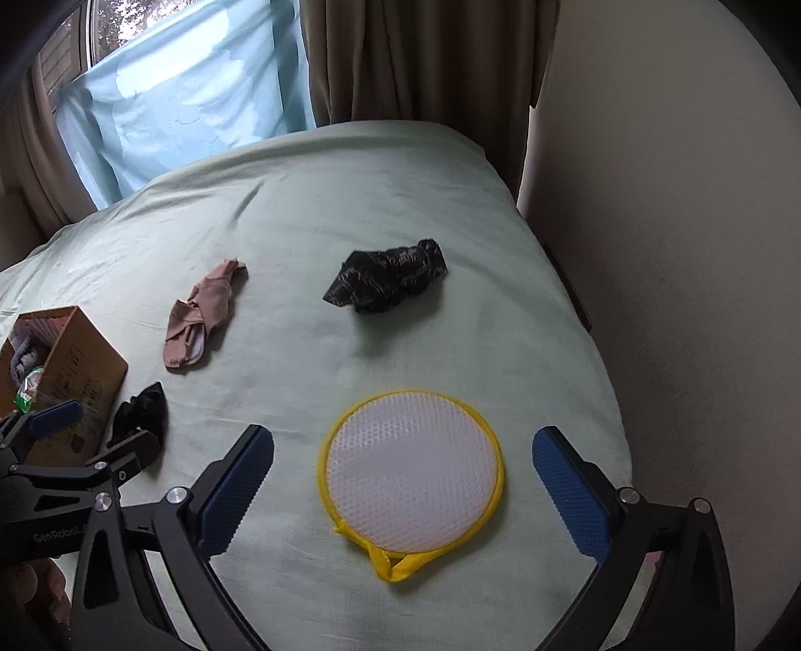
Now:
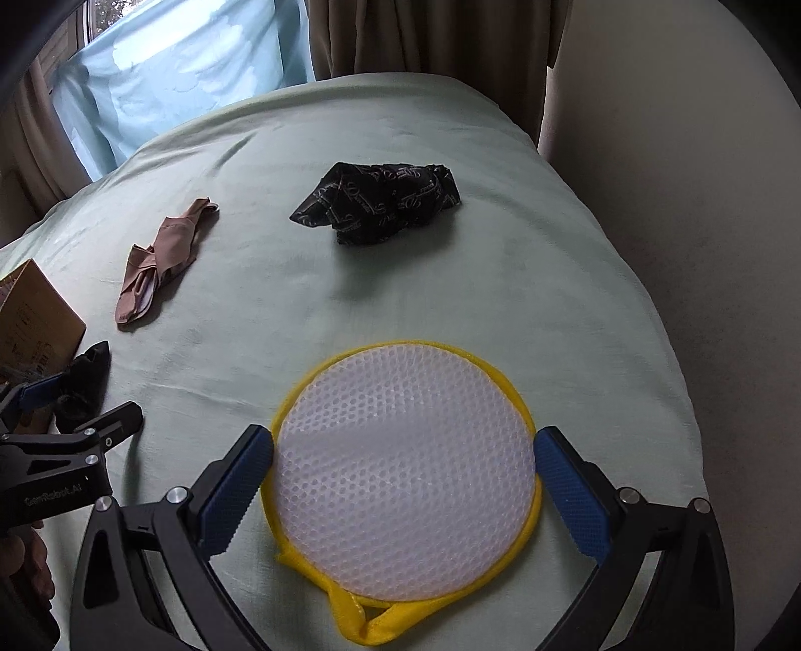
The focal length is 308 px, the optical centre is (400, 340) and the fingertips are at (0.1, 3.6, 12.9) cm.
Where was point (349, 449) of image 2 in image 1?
[376, 459]
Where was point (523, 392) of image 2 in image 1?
[491, 422]
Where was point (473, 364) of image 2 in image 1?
[457, 405]
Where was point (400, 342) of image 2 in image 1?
[407, 390]
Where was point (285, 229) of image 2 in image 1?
[311, 294]
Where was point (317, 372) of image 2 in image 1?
[351, 411]
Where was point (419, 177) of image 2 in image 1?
[415, 260]
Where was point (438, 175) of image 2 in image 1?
[429, 252]
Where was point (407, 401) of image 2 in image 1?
[415, 428]
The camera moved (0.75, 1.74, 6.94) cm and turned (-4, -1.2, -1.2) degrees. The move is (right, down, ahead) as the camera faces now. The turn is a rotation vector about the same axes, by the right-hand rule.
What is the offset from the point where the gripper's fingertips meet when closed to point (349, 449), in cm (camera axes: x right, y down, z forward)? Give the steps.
Match in image 1: (376, 459)
Lens distortion: small
With the camera's turn undone = (376, 459) rotated by (4, 1.2, 1.2) degrees = (381, 434)
Parallax in x = 381 − 349 = 32 px
Pixels from centre = 381 − 400 = -19 px
Depth = (focal length × move right − pixels from centre × move ahead) / parallax = (308 × 0.75 − (-19) × 6.94) / 32 = (231 − (-131.86)) / 32 = 362.86 / 32 = 11.3 cm
Right of the camera ≈ -2.0 cm
Down from the camera ≈ 4.2 cm
Offset = (right, down, depth) − fingertips = (-2.0, 4.2, 11.3) − (0.1, 3.6, 12.9) = (-2.1, 0.6, -1.6) cm
Between the fingers? maybe
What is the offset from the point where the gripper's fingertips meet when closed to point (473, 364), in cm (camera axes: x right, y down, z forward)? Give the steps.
Match in image 1: (457, 405)
Lens distortion: too large to triangulate
Depth ≈ 12.5 cm
Right of the camera = (x − centre x) × depth / focal length = (473 − 400) × 12.5 / 308 = 3.0 cm
Down from the camera = (y − centre y) × depth / focal length = (364 − 340) × 12.5 / 308 = 1.0 cm
Offset = (right, down, depth) − fingertips = (3.0, 1.0, 12.5) − (0.1, 3.6, 12.9) = (2.9, -2.6, -0.4) cm
Between the fingers? no
